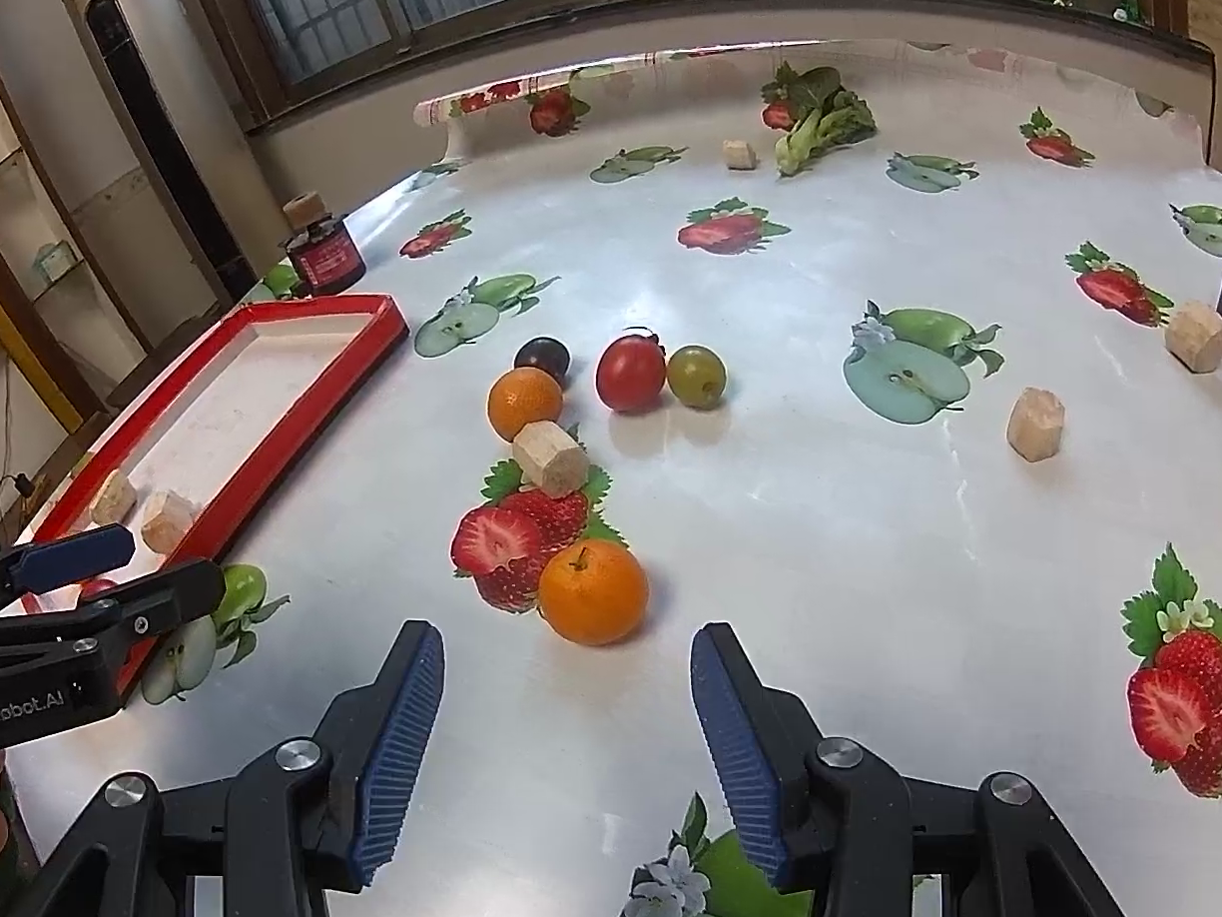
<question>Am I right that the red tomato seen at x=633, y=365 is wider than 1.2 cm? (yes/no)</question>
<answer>yes</answer>
